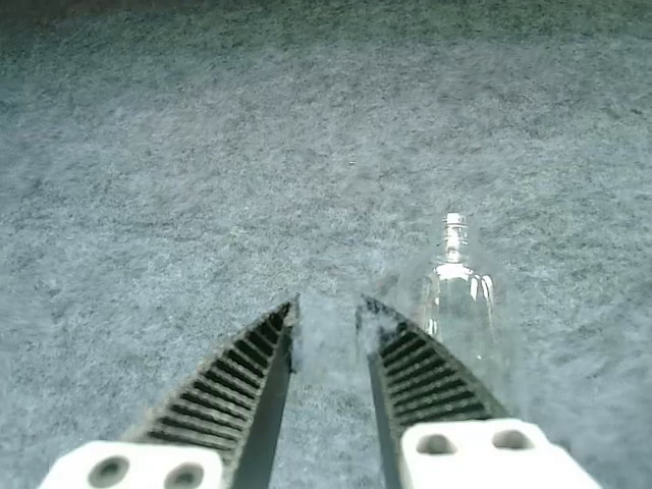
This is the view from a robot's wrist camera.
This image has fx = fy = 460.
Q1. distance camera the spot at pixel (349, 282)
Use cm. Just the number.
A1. 19.6

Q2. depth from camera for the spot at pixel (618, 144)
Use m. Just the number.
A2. 0.214

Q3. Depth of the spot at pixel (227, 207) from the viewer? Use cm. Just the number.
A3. 22.7

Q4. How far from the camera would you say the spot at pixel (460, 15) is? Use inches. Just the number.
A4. 11.0

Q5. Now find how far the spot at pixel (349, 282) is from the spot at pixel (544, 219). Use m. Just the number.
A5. 0.088

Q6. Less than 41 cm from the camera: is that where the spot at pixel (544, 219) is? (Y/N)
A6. Y

